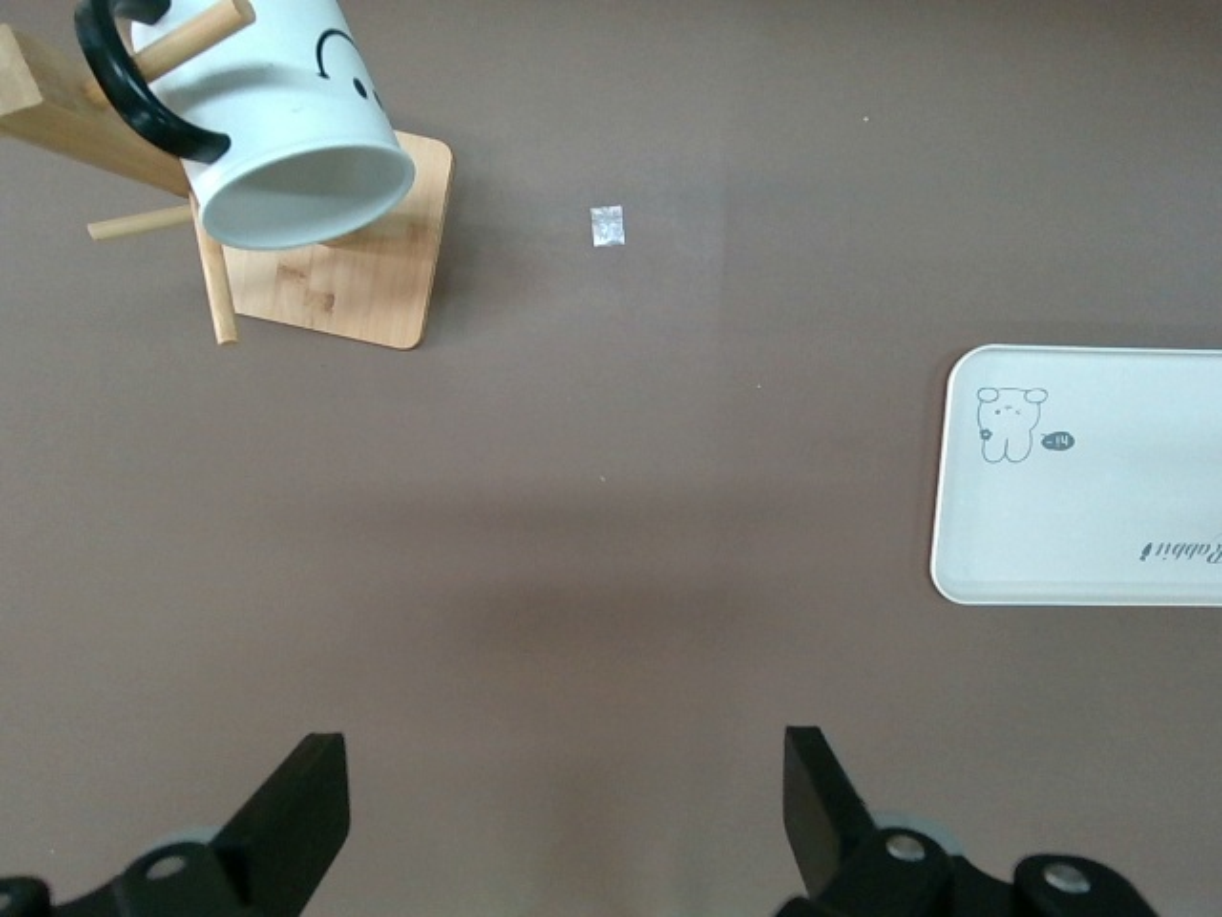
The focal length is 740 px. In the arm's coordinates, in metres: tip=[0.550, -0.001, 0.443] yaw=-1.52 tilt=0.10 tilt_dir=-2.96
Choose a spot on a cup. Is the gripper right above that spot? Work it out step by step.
Cup: pixel (277, 128)
Spot straight below the gripper: (597, 443)
Error right in the picture ~ -0.117 m
Error up in the picture ~ 0.171 m
Picture right, in the arm's axes = (cos(yaw), sin(yaw)) = (cos(-1.52), sin(-1.52)) = (0.051, -0.999)
Picture up, in the arm's axes = (-sin(yaw), cos(yaw)) = (0.999, 0.051)
Move = error right * picture right + error up * picture up = -0.117 * (0.051, -0.999) + 0.171 * (0.999, 0.051) = (0.165, 0.126) m
New position = tip + move = (0.550, -0.001) + (0.165, 0.126) = (0.715, 0.125) m
Distance to move = sqrt(0.165**2 + 0.126**2) = 0.208 m
Lined up (within 0.02 m)? 0.208 >= 0.02, so no
